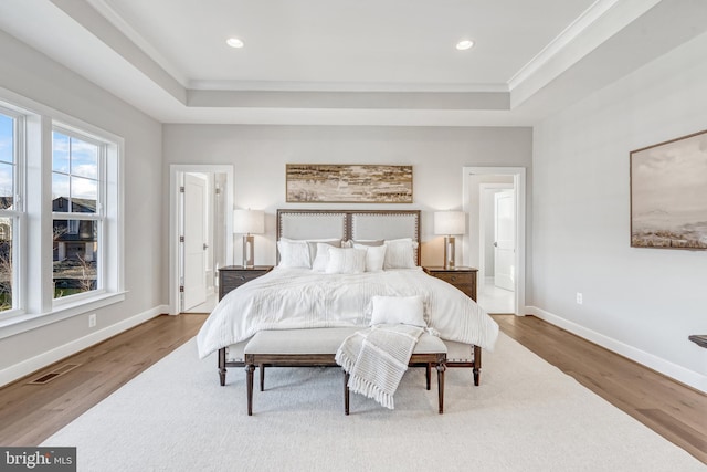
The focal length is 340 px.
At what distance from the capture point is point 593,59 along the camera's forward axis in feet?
9.84

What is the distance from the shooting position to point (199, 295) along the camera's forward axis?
541cm

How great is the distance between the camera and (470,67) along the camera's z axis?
3705 mm

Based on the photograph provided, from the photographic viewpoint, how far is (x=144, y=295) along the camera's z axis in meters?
4.45

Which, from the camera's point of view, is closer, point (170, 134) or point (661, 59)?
point (661, 59)

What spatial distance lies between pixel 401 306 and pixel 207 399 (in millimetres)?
1545

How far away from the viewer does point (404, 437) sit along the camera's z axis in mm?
1984

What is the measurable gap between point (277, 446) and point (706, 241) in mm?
3354

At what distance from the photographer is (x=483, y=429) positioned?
2.06 meters

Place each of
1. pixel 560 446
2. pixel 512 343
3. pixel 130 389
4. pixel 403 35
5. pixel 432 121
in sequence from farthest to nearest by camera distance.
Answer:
1. pixel 432 121
2. pixel 512 343
3. pixel 403 35
4. pixel 130 389
5. pixel 560 446

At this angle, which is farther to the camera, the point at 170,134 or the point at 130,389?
the point at 170,134

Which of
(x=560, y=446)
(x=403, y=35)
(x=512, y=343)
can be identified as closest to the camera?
(x=560, y=446)

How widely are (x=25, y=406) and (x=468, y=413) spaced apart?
2.97 m

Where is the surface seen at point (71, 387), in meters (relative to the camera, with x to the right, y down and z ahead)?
(-2.15, 1.15, 2.59)

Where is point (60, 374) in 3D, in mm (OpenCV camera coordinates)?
(-2425, 1142, 2811)

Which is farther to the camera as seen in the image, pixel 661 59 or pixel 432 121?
pixel 432 121

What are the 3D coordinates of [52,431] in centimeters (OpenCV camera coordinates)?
(-178, 116, 201)

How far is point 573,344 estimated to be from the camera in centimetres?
367

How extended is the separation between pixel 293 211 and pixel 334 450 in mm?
3419

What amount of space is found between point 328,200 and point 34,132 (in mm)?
3096

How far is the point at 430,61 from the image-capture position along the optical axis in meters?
3.54

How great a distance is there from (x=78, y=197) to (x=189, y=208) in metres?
1.60

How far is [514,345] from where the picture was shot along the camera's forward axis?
11.7 ft
